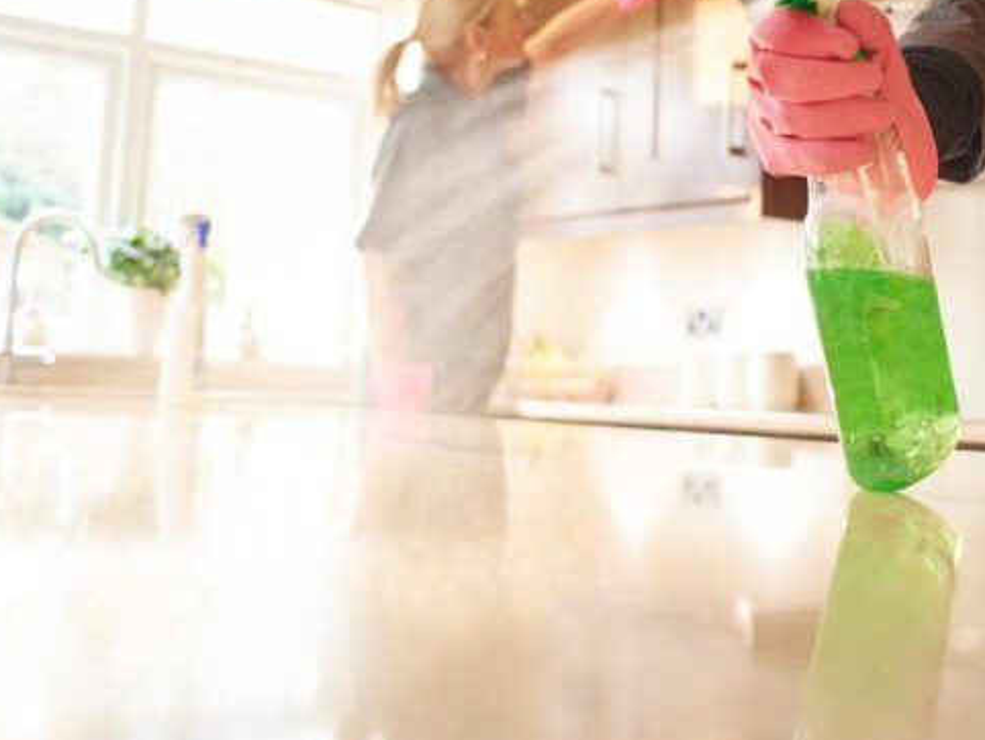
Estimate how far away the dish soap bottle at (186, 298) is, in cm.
241.8
